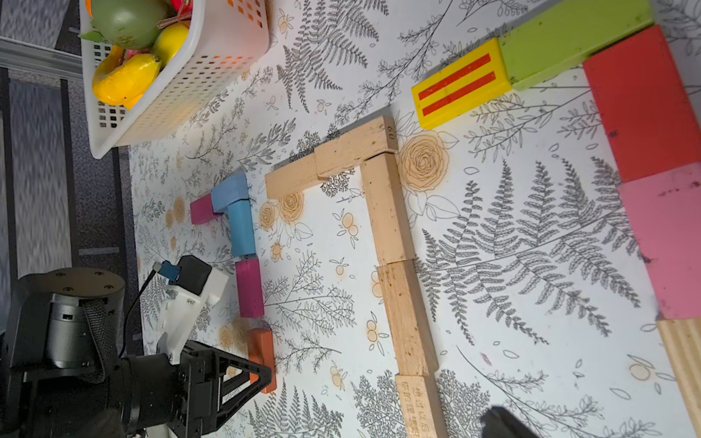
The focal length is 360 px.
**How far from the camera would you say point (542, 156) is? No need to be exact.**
I'd estimate 0.23m.

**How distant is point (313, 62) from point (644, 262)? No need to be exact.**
Just about 0.28m.

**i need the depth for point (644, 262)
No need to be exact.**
Its depth is about 0.19m.

